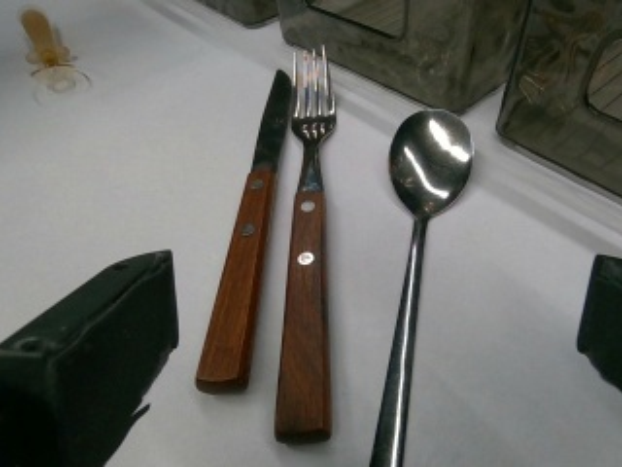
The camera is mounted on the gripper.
- Work out how far the spoon at (420, 234) is from the camera's viewpoint. Say it as you would aloud.
- one hundred sixty-five millimetres
- Depth order question: does pixel (59, 139) come after pixel (389, 285) going away from the camera? True or false?
- true
- How far does the camera sit from pixel (150, 205)? Say it as you would aloud.
- two hundred millimetres
- Please compute the straight-line distance between pixel (59, 139) and the spoon at (420, 234). Say it as you would aloud.
- two hundred twelve millimetres
- From where this photo was taken, how far away is pixel (269, 273)? Say it as you would aloud.
- one hundred sixty-four millimetres
